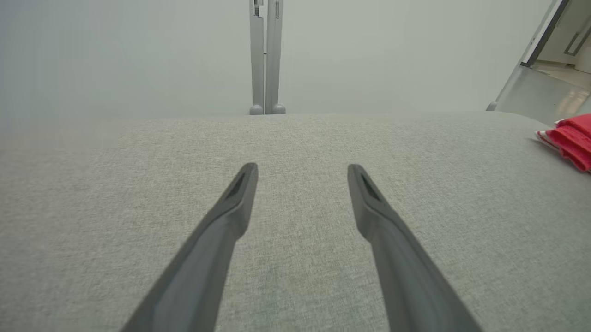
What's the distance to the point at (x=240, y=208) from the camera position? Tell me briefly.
In this image, the depth of the point at (x=240, y=208) is roughly 8.1 cm.
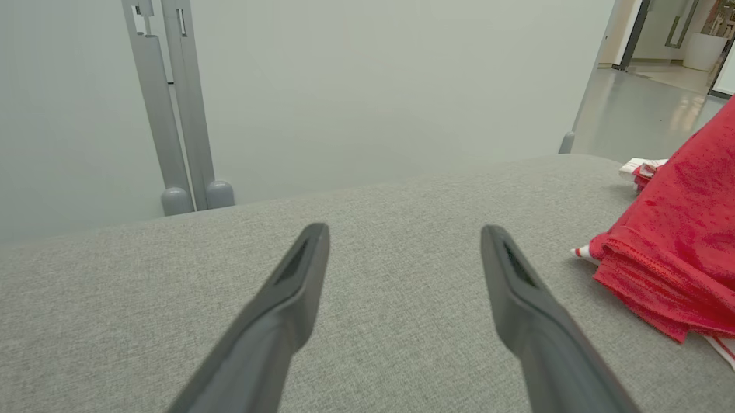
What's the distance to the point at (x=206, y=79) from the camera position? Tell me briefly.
In this image, the depth of the point at (x=206, y=79) is roughly 59.4 cm.
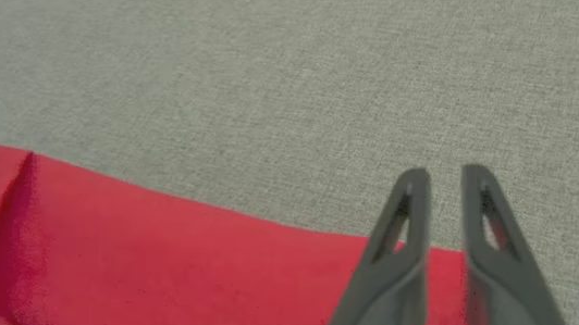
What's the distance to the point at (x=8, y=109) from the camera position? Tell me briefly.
In this image, the depth of the point at (x=8, y=109) is roughly 36.5 cm.
